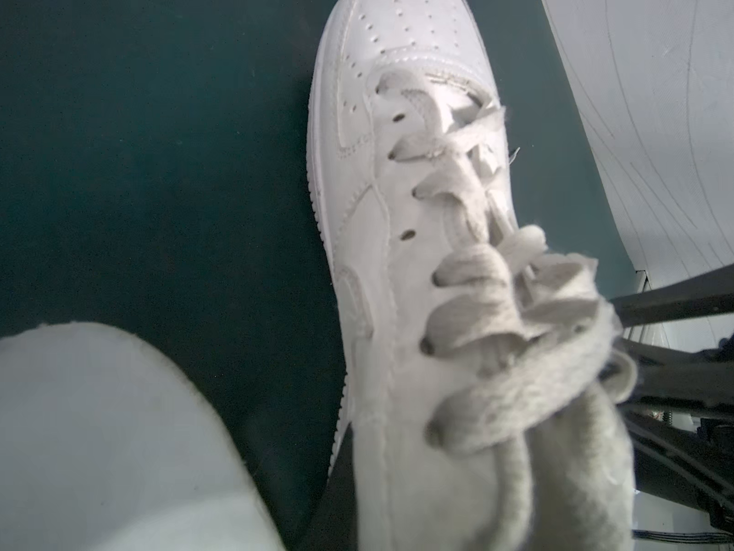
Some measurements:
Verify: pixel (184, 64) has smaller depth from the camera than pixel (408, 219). No.
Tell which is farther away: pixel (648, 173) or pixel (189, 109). pixel (648, 173)
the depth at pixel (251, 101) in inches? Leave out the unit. 5.6
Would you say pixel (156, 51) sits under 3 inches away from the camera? No.
